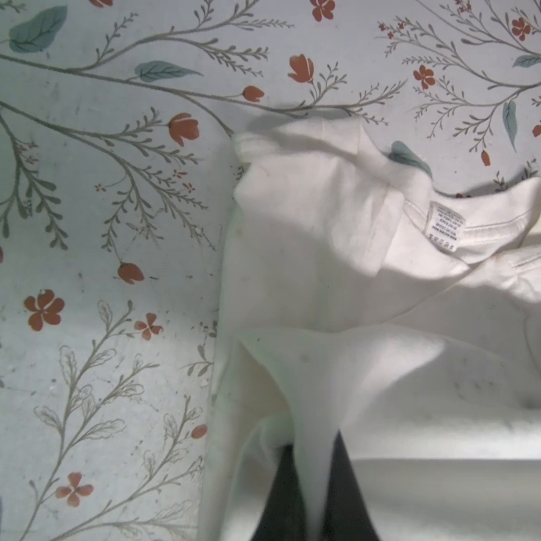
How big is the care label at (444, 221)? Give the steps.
Physical span: about 2.3 cm
Opposite edges: (436, 246), (449, 208)
Span in the image = sqrt((449 - 436)^2 + (246 - 208)^2) = 40 px
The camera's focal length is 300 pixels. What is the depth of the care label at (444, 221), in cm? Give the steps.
Depth = focal length * physical span / span in the image = 300 * 2.3 / 40 = 17.2 cm
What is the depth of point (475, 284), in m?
0.19
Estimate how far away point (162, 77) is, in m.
0.16
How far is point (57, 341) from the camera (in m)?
0.14
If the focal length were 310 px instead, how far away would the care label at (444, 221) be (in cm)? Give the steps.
Depth = focal length * physical span / span in the image = 310 * 2.3 / 40 = 17.8 cm
